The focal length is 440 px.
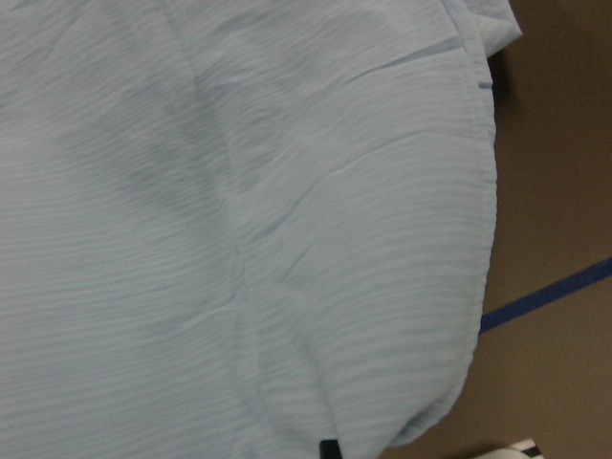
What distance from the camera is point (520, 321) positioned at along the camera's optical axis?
264mm

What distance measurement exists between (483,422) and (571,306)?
0.089 metres

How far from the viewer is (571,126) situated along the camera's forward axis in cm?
24.8

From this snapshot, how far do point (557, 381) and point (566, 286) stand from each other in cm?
5.8

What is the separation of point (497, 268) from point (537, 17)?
0.144 meters

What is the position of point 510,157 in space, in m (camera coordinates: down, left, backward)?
(-0.041, -0.118, -0.257)

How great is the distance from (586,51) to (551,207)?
88mm

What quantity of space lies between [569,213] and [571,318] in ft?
0.202

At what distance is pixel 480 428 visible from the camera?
0.277m

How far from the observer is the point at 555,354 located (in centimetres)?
26.2

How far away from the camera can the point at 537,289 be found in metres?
0.262

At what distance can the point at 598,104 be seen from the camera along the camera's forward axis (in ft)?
0.801

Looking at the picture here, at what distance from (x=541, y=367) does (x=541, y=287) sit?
0.160ft

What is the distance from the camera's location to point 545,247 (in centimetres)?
25.8

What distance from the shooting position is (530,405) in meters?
0.269

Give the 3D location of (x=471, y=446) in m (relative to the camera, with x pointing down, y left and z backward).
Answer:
(0.138, -0.104, -0.279)

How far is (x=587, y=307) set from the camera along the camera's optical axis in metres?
0.255

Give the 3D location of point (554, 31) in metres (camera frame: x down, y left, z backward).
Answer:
(-0.110, -0.137, -0.245)
